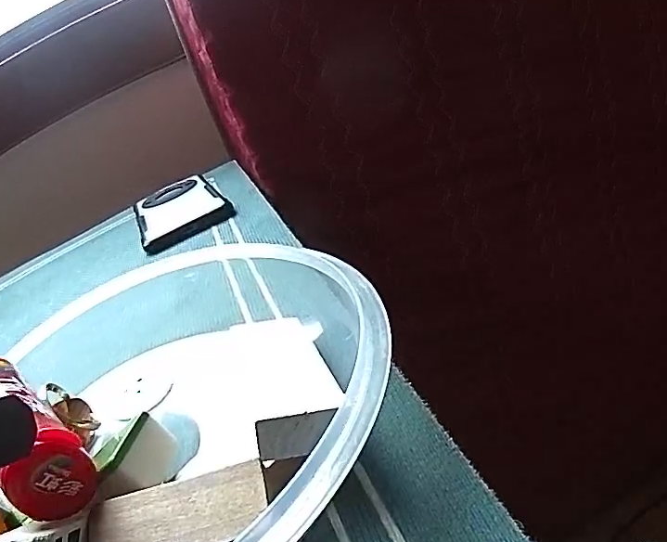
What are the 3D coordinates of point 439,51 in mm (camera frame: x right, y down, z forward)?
(93, -213, 512)

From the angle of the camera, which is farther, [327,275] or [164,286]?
[164,286]

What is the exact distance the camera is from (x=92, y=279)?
43.4cm

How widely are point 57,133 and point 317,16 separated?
0.402 m

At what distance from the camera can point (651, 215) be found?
0.646m

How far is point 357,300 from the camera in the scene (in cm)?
21.0

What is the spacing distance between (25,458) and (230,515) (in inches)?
2.49

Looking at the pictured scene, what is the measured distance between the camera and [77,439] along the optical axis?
0.163 meters

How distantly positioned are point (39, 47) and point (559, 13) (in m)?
0.618

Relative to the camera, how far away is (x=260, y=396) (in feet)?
0.595

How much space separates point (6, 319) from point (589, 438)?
2.457ft

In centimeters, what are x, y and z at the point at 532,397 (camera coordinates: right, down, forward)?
(25.0, 15.6, 67.8)

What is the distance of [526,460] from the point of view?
71.1 centimetres

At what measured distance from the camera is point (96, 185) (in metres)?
0.716

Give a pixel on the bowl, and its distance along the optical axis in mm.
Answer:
(352,406), 160 mm

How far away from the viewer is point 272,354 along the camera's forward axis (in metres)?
0.211

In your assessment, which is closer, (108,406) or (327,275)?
(327,275)

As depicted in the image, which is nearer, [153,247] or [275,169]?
[153,247]
